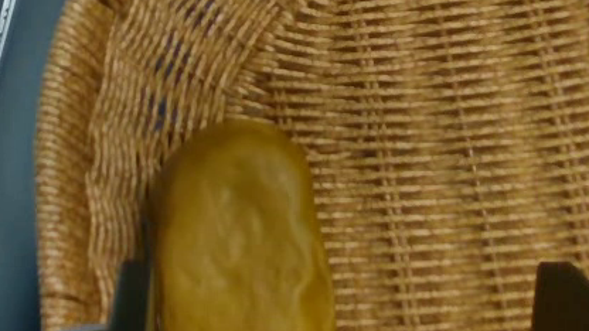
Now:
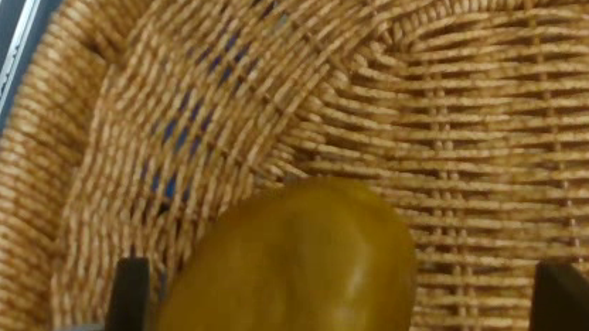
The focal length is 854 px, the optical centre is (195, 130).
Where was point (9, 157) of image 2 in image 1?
[52, 85]
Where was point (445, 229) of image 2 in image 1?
[370, 125]
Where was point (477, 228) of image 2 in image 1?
[393, 122]
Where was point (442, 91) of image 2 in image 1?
[364, 22]
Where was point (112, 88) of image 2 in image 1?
[118, 32]
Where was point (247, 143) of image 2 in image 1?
[218, 71]
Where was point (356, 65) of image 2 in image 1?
[298, 6]
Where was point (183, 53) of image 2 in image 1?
[167, 3]
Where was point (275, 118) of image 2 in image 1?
[239, 50]
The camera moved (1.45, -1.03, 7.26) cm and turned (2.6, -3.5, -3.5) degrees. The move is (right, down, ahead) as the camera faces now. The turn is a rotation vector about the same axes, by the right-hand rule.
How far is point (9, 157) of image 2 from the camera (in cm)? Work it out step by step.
Same point in image 1: (52, 85)
Lens distortion: small
With the camera's turn undone = (52, 85) rotated by (-2.6, 3.5, 3.5) degrees = (107, 117)
Shift in x = 107 − 9 = 98 px
Pixels from centre = 107 − 195 = -88 px
Depth = (focal length × move right − pixels from centre × move ahead) ÷ shift = (854 × 1.45 − (-88) × 7.26) ÷ 98 = (1238.3 − (-638.88)) ÷ 98 = 1877.18 ÷ 98 = 19.2 cm
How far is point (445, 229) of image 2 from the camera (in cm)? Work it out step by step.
Same point in image 1: (370, 125)
Lens distortion: small
With the camera's turn undone = (370, 125) rotated by (-2.6, 3.5, 3.5) degrees = (424, 176)
Shift in y = 176 − 229 = -53 px
Pixels from centre = 176 − 130 = 46 px
Depth = (focal length × move down − pixels from centre × move ahead) ÷ shift = (854 × (-1.03) − 46 × 7.26) ÷ (-53) = (-879.62 − 333.96) ÷ (-53) = -1213.58 ÷ (-53) = 22.9 cm
